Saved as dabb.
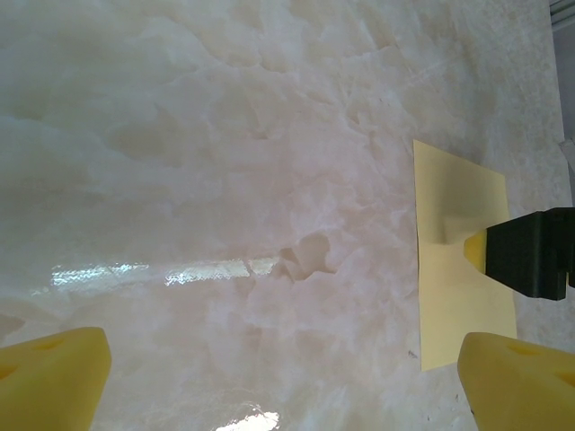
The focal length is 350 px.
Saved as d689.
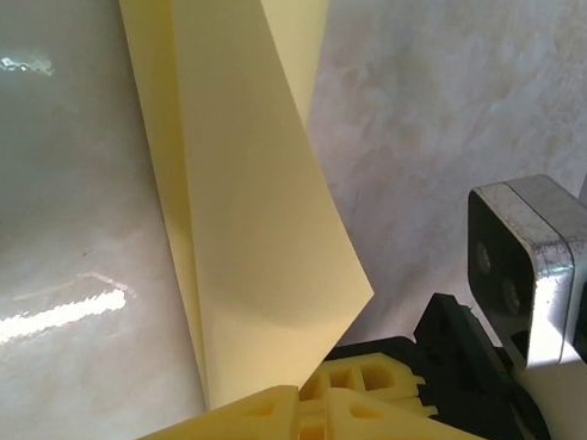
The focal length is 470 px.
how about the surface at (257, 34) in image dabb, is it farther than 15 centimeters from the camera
Yes

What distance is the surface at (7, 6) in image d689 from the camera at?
As far as I can tell, the surface at (7, 6) in image d689 is 8.8 centimeters from the camera.

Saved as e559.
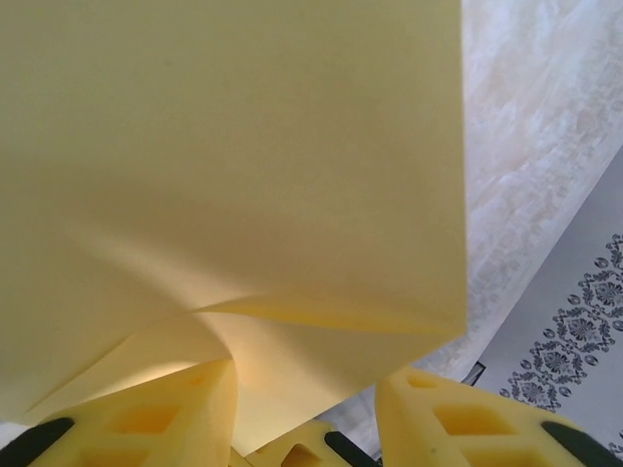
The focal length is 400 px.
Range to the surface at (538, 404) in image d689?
The camera is separated from the surface at (538, 404) in image d689 by 13.5 centimeters.

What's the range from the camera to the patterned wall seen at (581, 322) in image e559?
In camera coordinates, the patterned wall seen at (581, 322) in image e559 has a depth of 53.5 centimeters.

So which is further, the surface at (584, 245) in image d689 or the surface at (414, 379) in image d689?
In terms of distance to the camera, between the surface at (584, 245) in image d689 and the surface at (414, 379) in image d689 the larger belongs to the surface at (414, 379) in image d689.

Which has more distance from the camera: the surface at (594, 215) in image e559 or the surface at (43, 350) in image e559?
Of the surface at (43, 350) in image e559 and the surface at (594, 215) in image e559, the one with the larger depth is the surface at (594, 215) in image e559.

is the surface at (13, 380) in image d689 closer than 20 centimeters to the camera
Yes

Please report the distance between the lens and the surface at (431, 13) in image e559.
The surface at (431, 13) in image e559 has a depth from the camera of 9.9 centimeters.

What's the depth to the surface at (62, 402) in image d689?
The camera's distance to the surface at (62, 402) in image d689 comes out to 12.1 centimeters.

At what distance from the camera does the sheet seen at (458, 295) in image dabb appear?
The depth of the sheet seen at (458, 295) in image dabb is 32.5 centimeters.

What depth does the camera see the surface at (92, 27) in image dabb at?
The distance from the camera to the surface at (92, 27) in image dabb is 15.4 centimeters.

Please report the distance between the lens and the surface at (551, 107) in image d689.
The depth of the surface at (551, 107) in image d689 is 33.4 centimeters.

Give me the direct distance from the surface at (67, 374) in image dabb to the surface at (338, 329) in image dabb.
Going straight from the surface at (67, 374) in image dabb to the surface at (338, 329) in image dabb covers 17.5 centimeters.

